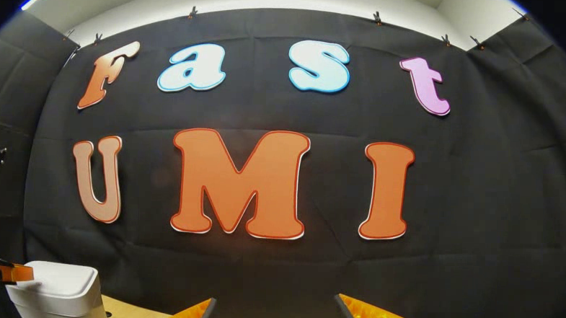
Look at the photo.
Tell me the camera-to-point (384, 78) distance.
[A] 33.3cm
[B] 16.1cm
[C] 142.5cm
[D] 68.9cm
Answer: D
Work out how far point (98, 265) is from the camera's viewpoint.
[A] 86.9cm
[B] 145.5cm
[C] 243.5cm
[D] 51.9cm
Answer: D
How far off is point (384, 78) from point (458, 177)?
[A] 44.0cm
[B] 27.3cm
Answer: A
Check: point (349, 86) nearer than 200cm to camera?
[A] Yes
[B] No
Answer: A
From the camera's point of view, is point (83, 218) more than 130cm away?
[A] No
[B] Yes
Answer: A
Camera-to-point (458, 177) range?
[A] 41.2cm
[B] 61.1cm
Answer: B
